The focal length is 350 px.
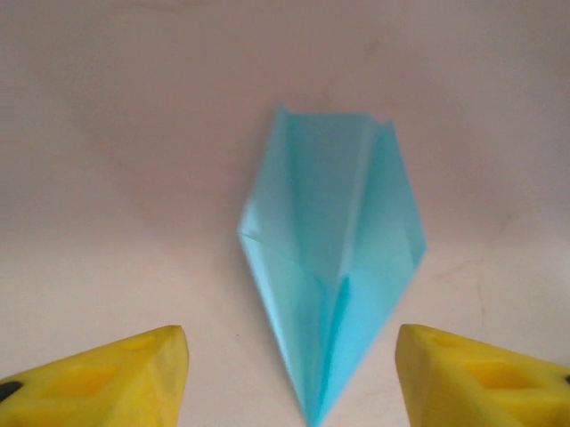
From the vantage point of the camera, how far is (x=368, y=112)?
0.855 ft

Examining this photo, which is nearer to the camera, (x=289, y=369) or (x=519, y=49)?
(x=289, y=369)

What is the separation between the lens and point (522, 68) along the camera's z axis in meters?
0.292

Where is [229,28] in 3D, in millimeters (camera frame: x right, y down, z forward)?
(-41, -135, 253)

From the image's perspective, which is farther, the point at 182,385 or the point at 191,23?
the point at 191,23

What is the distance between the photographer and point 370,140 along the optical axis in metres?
0.255

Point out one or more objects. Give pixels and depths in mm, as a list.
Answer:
- plane [334,258]: 234 mm

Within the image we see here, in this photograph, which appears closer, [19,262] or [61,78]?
[19,262]

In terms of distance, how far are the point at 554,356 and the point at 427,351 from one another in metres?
0.259

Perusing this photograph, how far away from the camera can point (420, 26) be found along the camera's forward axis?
0.924 feet

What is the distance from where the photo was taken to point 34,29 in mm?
230

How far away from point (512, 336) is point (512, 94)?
0.193 meters

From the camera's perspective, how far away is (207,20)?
0.252 metres

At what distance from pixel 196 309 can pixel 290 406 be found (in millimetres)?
86

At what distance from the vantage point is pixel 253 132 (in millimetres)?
244

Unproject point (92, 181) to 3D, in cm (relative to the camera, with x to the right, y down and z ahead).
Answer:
(-12.3, -2.0, 22.2)

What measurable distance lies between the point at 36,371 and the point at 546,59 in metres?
0.394

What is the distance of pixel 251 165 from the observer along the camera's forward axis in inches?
9.47
